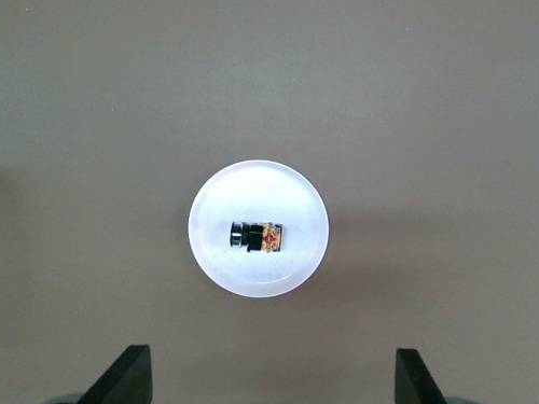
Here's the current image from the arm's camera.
how far forward along the gripper's pointing direction is the white plate at (x=259, y=190) relative to the finger tips
Answer in a sentence.
Answer:
The white plate at (x=259, y=190) lies ahead of the gripper tips, along the gripper axis, by 402 mm.
Q: lateral offset of the white plate at (x=259, y=190) from the end effector's fingertips. Answer in a sentence.
Answer:
Lining my fingers up with the white plate at (x=259, y=190) takes a sideways move of 46 mm to the left.
by how far is the white plate at (x=259, y=190) above or below the gripper axis in the wrist cam image
Answer in a sentence.
Answer:
Seen from the wrist camera, the white plate at (x=259, y=190) sits off the gripper axis vertically, at 37 mm up.
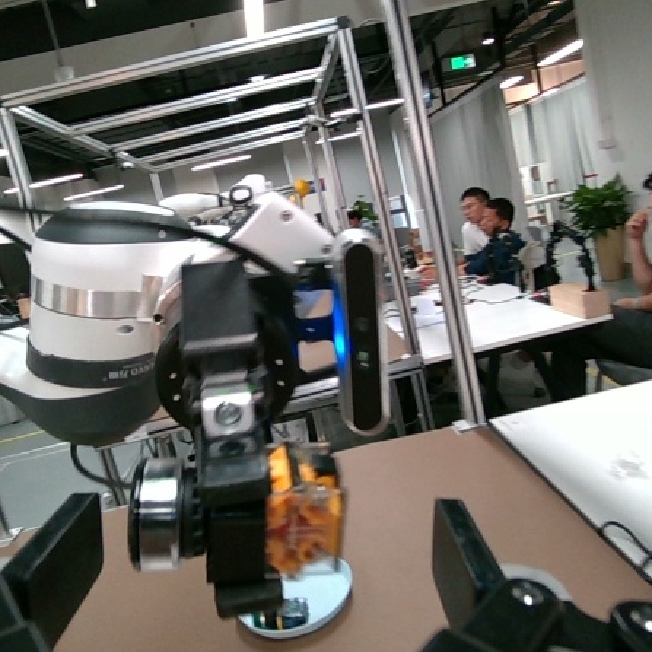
how far forward along the gripper's pointing direction is the switch at (x=299, y=514) relative to the finger tips
Answer in a sentence.
Answer:
The switch at (x=299, y=514) lies ahead of the gripper tips, along the gripper axis, by 89 mm.
Q: lateral offset of the switch at (x=299, y=514) from the end effector's fingertips. Answer in a sentence.
Answer:
Lining my fingers up with the switch at (x=299, y=514) takes a sideways move of 7 mm to the right.
by how far is the switch at (x=299, y=514) above or below the gripper axis in the wrist cam image
Answer in a sentence.
Answer:
Seen from the wrist camera, the switch at (x=299, y=514) sits off the gripper axis vertically, at 47 mm down.
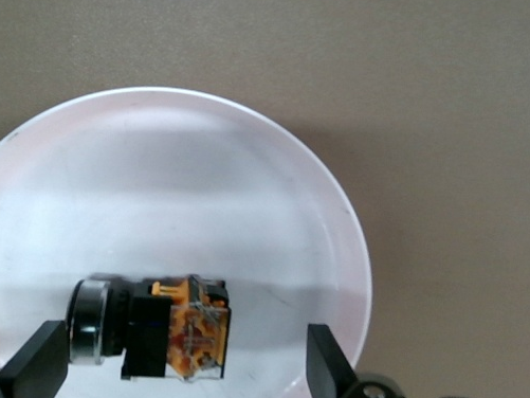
Q: lateral offset of the switch at (x=182, y=331) from the end effector's fingertips. Answer in a sentence.
Answer:
Lining my fingers up with the switch at (x=182, y=331) takes a sideways move of 3 mm to the left.
